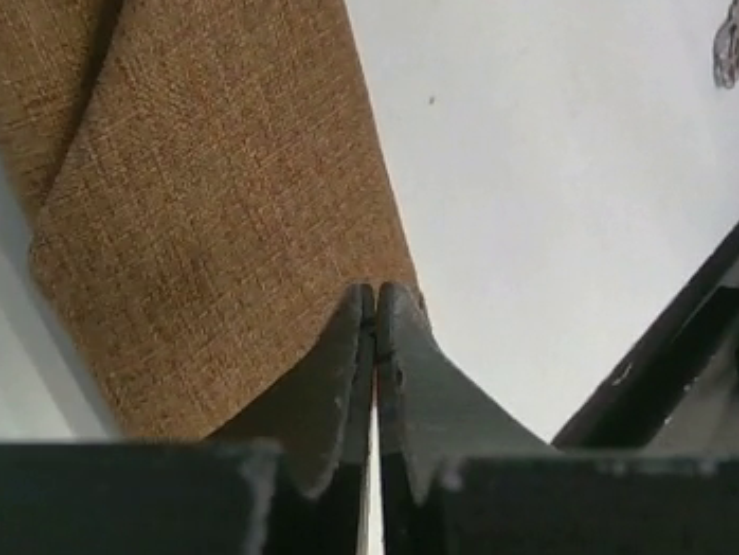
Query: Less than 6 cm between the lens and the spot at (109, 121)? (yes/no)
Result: no
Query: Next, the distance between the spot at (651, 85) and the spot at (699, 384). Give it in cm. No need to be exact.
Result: Best guess: 14 cm.
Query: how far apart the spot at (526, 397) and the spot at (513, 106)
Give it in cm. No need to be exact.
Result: Close to 10 cm.
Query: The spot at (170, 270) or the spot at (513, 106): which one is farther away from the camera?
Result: The spot at (513, 106) is farther.
